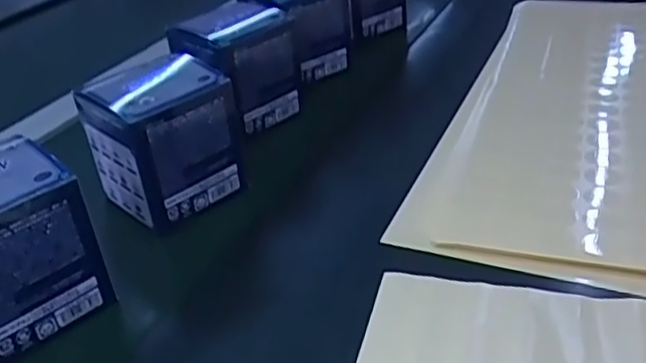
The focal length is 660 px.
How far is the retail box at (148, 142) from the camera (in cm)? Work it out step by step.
Edges: (143, 63), (195, 214)
Actual size: about 11.5 cm
Apparent size = sqrt((195 - 143)^2 + (214 - 63)^2) = 160 px
Distance = focal length * actual size / apparent size = 660 * 11.5 / 160 = 47.4 cm
